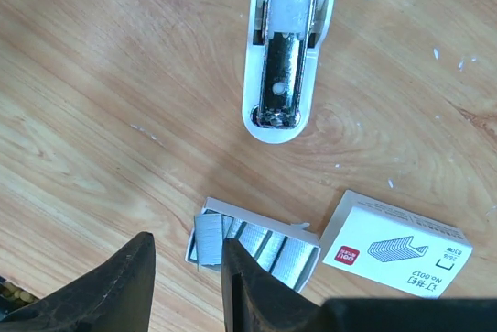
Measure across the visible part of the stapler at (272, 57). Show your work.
Actual size ≈ 2.6 cm
Edges: (246, 55), (316, 61)
Size in pixels = √((316 − 246)² + (61 − 55)²) = 70 px
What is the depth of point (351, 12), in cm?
14.8
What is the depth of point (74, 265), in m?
0.209
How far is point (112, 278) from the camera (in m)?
0.098
